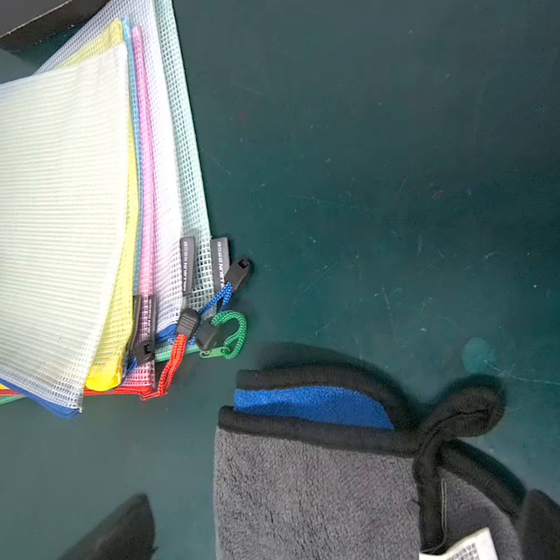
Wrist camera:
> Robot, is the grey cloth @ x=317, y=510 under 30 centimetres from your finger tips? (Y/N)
Y
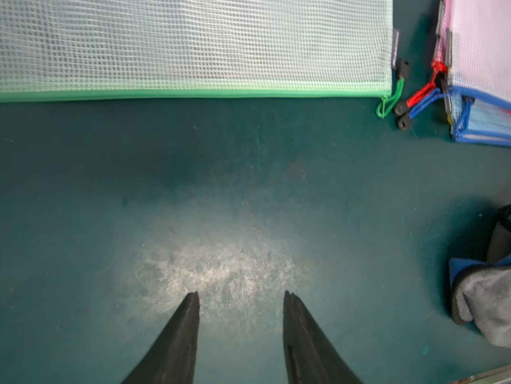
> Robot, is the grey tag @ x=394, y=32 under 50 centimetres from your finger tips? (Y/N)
Y
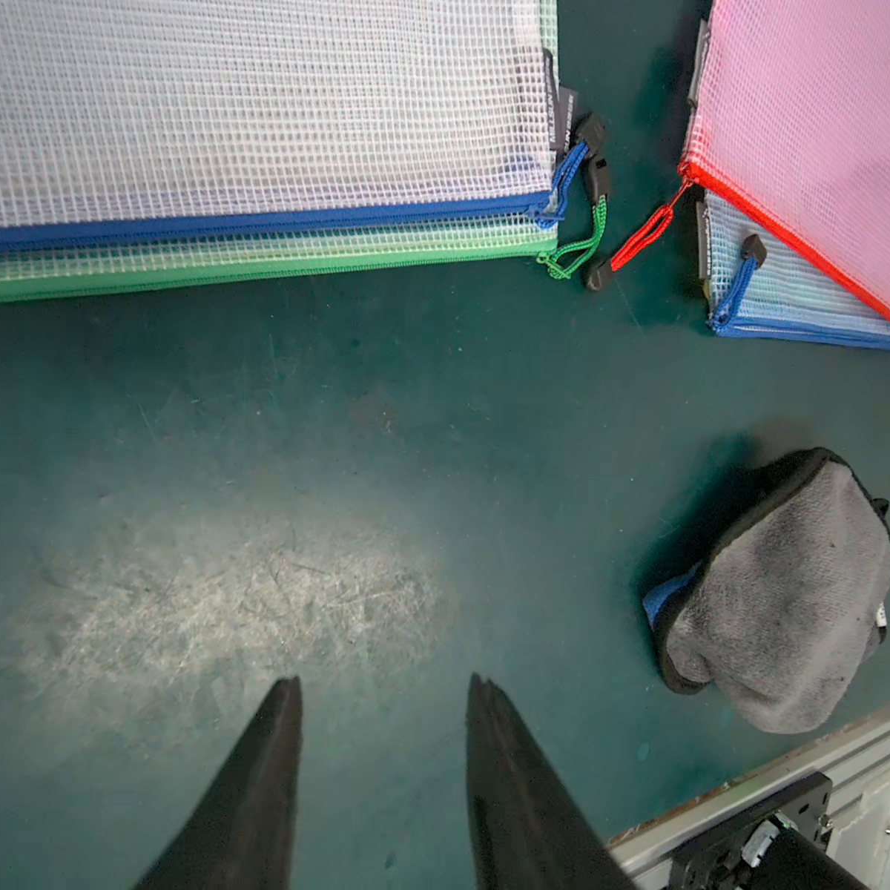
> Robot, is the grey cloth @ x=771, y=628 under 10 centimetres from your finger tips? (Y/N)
N
